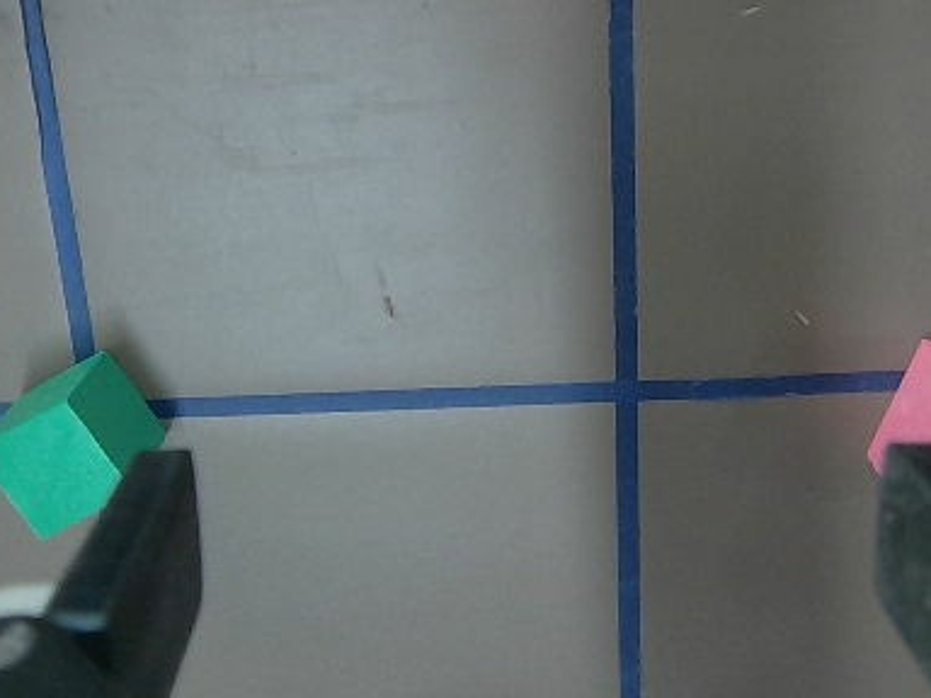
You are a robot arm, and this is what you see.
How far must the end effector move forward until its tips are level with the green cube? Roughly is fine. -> About 27 centimetres.
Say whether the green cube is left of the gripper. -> yes
